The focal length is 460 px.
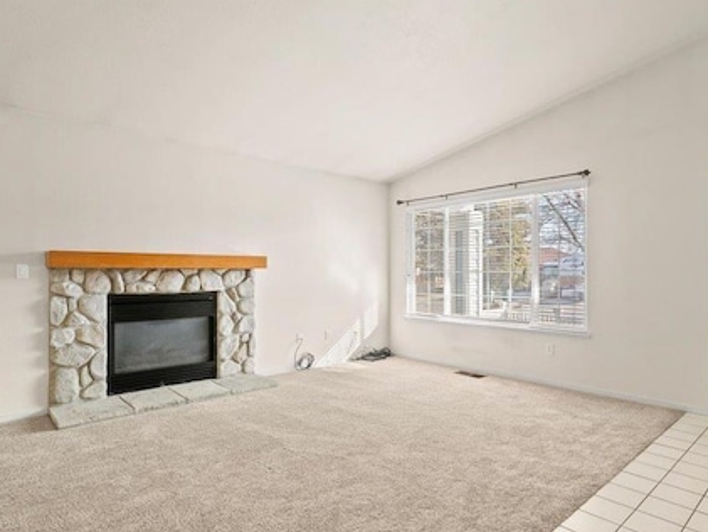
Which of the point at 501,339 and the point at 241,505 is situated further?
the point at 501,339

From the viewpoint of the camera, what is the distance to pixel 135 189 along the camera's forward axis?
4.49 m

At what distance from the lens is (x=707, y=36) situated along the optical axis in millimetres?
3539

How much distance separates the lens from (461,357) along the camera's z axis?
5.51 m

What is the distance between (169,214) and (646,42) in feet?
15.0

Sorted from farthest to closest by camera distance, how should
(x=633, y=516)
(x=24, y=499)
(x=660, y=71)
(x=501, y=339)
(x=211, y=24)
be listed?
(x=501, y=339)
(x=660, y=71)
(x=211, y=24)
(x=24, y=499)
(x=633, y=516)

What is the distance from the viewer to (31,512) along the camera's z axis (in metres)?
2.40

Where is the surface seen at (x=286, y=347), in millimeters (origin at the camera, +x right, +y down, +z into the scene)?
(-766, 964, 5480)

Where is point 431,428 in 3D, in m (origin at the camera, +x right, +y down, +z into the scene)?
(0.60, 1.24, 3.44)

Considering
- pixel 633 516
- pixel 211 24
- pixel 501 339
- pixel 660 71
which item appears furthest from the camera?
pixel 501 339

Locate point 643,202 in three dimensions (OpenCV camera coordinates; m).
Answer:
(2.62, -0.57, 3.93)

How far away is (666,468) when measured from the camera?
2625 millimetres

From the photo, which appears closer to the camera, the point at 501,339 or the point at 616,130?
the point at 616,130

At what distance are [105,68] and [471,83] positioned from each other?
9.63 feet

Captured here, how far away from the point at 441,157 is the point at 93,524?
4.94 m

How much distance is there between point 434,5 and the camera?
3043mm

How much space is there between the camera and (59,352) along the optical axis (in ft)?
13.3

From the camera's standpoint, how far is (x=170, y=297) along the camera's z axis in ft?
15.5

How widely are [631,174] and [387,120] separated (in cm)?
237

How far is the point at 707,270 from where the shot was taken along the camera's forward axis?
354 centimetres

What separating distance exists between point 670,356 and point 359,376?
3.07m

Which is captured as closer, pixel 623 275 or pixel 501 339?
pixel 623 275

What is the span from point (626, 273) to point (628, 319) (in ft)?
1.37
